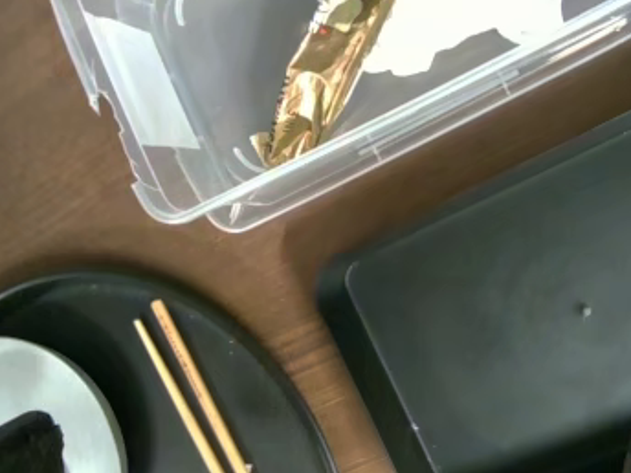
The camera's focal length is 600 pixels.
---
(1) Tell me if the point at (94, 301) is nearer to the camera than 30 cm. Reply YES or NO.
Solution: NO.
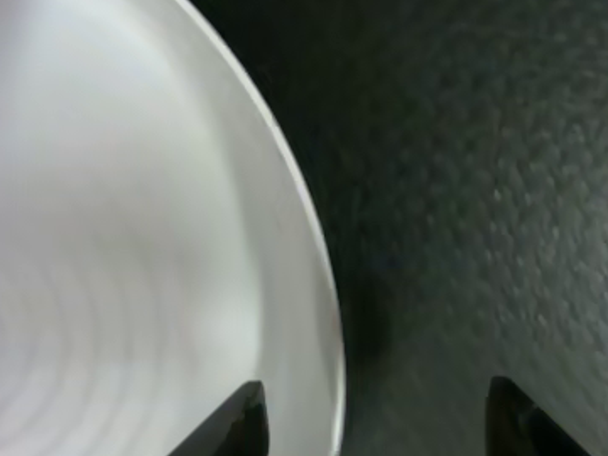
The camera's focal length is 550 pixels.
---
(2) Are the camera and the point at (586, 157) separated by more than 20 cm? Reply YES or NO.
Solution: NO.
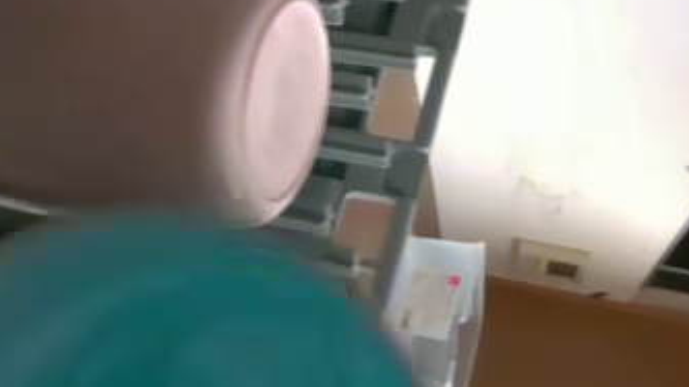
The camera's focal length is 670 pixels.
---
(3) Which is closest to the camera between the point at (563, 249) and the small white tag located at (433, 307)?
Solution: The small white tag located at (433, 307).
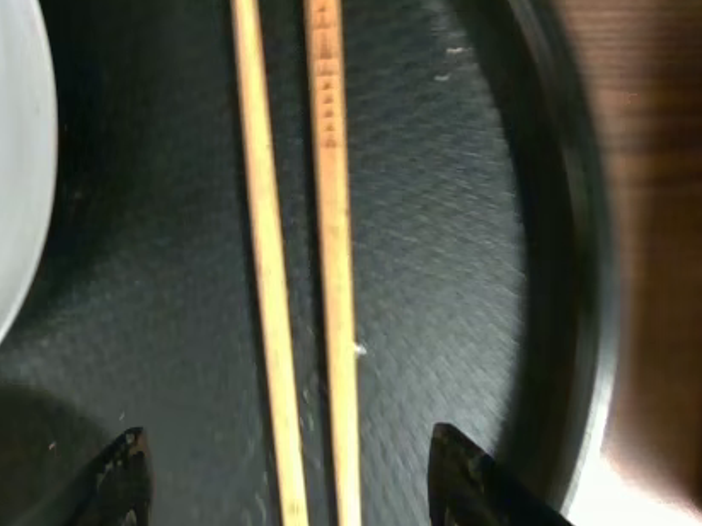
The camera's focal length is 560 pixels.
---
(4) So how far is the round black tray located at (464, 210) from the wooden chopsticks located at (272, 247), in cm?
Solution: Roughly 5.5 cm.
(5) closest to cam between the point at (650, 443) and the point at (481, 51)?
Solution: The point at (481, 51).
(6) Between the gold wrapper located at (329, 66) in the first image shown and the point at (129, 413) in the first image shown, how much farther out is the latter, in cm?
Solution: Roughly 10.1 cm.
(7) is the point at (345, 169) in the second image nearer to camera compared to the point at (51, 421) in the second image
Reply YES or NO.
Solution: YES.
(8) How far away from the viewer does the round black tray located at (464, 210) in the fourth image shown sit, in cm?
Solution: Roughly 16.0 cm.
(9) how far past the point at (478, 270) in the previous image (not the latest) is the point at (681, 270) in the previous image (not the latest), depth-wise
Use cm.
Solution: Roughly 30.1 cm.
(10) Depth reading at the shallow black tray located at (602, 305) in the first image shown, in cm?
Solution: Roughly 33.7 cm.
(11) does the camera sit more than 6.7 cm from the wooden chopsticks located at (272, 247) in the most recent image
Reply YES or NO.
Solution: YES.
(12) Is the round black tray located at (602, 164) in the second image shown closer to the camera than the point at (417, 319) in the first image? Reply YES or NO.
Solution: YES.
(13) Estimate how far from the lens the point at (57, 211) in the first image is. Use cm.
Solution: Roughly 44.2 cm.
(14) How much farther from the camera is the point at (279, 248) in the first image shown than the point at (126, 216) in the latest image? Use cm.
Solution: 24.8 cm.
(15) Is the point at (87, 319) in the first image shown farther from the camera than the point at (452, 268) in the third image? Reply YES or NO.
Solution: NO.
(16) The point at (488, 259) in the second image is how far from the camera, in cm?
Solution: Roughly 11.5 cm.
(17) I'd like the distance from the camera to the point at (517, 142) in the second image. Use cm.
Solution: Roughly 11.0 cm.
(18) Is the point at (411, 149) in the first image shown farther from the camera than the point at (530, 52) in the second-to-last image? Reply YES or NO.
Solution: NO.
